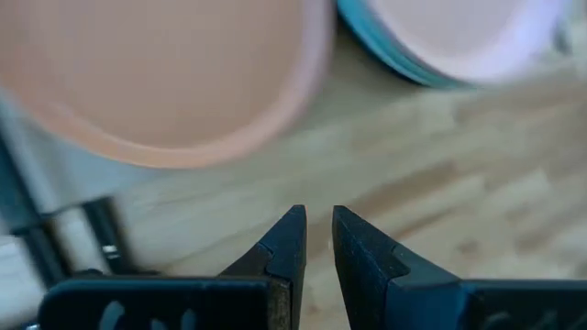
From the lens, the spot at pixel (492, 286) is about 1.4 inches away.
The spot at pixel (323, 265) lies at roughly 15.5 inches from the camera.
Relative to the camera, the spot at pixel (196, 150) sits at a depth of 7.5 inches.
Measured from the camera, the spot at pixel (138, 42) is 7.2 inches away.
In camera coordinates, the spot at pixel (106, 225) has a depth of 11.8 inches.
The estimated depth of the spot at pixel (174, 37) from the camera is 7.4 inches.
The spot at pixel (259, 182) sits 14.2 inches from the camera.
